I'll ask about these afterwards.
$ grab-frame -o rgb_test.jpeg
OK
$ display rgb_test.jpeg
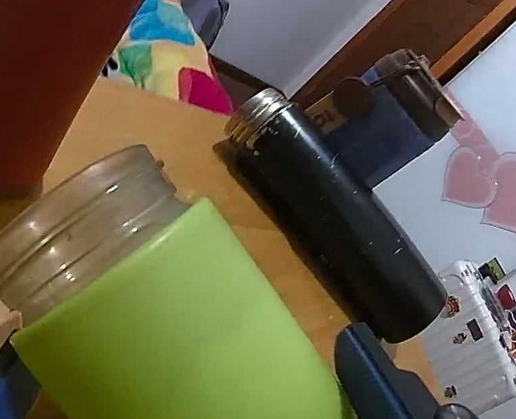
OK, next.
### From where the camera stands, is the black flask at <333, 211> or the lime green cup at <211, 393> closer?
The lime green cup.

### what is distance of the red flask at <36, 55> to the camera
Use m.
Approx. 0.111 metres.

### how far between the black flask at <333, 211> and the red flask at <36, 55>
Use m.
Approx. 0.224 metres.

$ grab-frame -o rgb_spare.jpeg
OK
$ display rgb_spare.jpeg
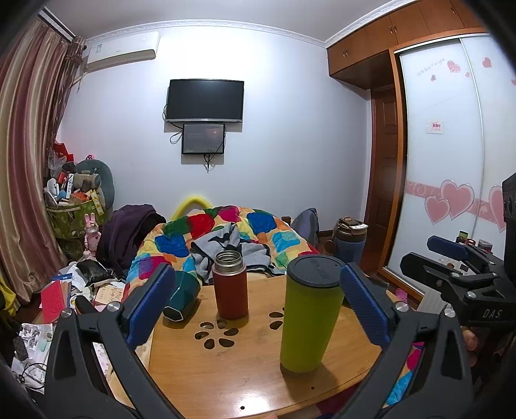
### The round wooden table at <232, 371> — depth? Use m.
Approx. 0.220 metres.

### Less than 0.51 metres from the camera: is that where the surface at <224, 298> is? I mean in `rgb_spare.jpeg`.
Yes.

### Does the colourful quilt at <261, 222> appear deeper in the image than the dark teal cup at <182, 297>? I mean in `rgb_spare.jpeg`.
Yes.

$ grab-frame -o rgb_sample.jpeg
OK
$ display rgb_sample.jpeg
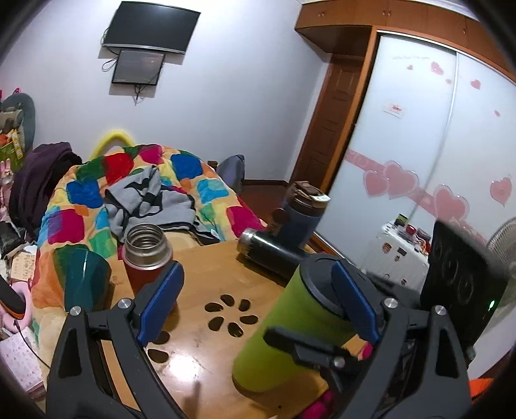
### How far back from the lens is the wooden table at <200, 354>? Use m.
Approx. 0.195 metres.

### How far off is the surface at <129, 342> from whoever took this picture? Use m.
Approx. 0.047 metres.

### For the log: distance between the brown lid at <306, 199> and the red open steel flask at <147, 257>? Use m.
Approx. 0.269 metres.

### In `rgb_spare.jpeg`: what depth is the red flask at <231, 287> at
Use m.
Approx. 0.316 metres.

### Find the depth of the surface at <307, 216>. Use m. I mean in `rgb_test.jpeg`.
Approx. 0.300 metres.

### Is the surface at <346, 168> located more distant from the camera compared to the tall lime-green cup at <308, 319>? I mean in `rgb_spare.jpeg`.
Yes.

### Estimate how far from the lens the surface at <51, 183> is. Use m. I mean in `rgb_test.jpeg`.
Approx. 0.183 metres.

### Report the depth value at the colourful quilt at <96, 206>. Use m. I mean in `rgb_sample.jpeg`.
Approx. 0.540 metres.

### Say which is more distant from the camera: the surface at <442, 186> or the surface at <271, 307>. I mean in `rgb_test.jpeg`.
The surface at <442, 186>.

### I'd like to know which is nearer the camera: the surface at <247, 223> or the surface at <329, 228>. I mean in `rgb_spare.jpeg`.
The surface at <247, 223>.

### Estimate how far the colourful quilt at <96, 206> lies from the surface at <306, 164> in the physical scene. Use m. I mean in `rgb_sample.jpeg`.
Approx. 2.441 metres.

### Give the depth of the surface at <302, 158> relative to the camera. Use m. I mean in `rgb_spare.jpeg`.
Approx. 2.155 metres.

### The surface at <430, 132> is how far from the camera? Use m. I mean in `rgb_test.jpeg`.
Approx. 0.311 metres.

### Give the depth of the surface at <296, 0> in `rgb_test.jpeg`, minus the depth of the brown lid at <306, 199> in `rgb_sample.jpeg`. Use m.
1.815 metres.

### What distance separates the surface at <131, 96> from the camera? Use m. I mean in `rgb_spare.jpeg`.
Approx. 1.471 metres.

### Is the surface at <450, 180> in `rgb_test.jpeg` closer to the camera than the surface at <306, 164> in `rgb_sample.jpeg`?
Yes.

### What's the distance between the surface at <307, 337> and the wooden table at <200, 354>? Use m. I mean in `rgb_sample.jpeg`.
Approx. 0.179 metres.

